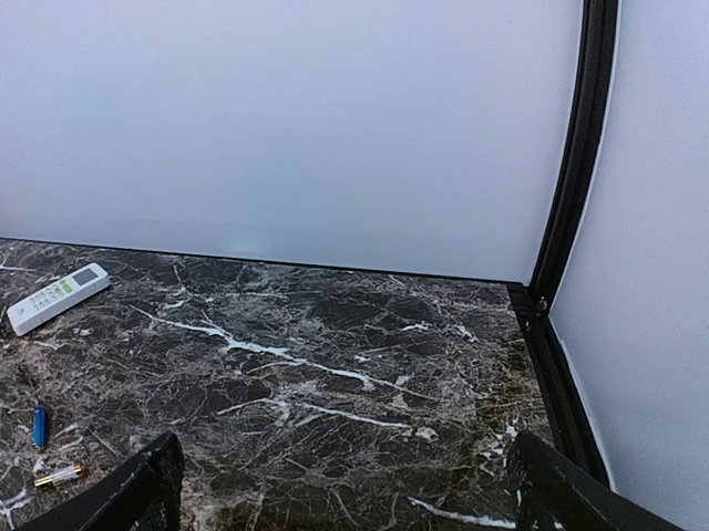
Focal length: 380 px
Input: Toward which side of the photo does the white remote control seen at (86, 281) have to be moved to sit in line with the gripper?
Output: right
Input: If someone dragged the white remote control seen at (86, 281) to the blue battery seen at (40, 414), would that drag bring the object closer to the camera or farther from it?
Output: closer
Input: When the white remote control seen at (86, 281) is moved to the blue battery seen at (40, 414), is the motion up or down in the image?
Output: down
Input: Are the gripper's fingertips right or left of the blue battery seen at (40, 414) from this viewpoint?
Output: right
